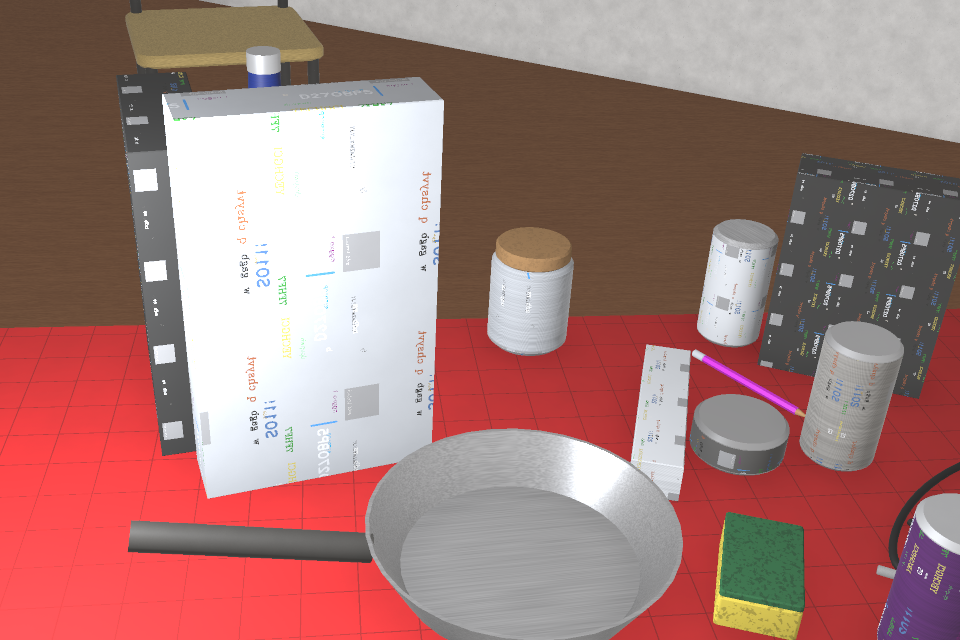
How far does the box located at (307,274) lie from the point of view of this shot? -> The box located at (307,274) lies at roughly 83.5 cm from the camera.
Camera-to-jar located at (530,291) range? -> The depth at the jar located at (530,291) is 107.9 cm.
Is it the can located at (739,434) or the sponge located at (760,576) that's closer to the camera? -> Of the can located at (739,434) and the sponge located at (760,576), the one in front from the camera's view is the sponge.
